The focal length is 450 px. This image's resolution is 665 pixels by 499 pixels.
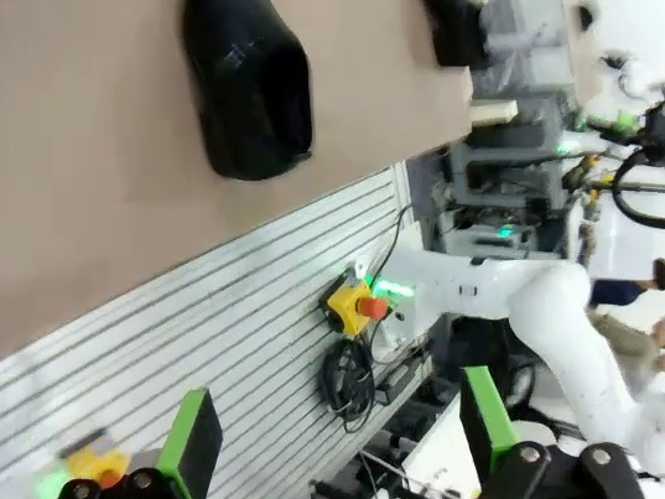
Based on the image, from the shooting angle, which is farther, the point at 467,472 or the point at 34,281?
the point at 467,472

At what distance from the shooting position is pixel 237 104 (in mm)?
374

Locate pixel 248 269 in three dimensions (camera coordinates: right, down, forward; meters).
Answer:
(-0.124, 0.029, 0.657)

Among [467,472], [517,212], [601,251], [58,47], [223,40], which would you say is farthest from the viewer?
[517,212]

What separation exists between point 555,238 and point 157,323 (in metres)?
2.400

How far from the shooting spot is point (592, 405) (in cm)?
64.3

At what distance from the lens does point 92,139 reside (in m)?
0.337

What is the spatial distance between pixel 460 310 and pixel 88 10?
729 millimetres

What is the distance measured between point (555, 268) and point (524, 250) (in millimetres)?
1945

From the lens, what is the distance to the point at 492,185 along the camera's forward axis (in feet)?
8.612

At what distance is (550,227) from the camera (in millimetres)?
2412

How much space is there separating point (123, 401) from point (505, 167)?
2486 mm

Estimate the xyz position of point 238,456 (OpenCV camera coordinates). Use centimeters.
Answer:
(-15.5, 33.9, 67.7)

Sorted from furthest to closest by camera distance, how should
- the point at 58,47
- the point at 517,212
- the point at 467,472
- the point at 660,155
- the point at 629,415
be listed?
the point at 517,212 > the point at 467,472 > the point at 629,415 > the point at 660,155 > the point at 58,47

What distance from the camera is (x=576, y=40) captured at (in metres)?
1.961

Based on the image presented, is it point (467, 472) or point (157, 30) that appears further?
point (467, 472)

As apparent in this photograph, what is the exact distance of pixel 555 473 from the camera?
0.287 ft

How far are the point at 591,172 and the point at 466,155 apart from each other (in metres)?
0.851

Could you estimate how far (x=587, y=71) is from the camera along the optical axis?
6.975 feet

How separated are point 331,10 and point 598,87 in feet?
8.364

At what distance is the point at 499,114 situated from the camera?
1.233m

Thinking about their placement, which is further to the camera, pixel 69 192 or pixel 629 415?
pixel 629 415

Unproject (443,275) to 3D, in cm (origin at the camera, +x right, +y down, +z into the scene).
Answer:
(20.3, 4.7, 80.4)
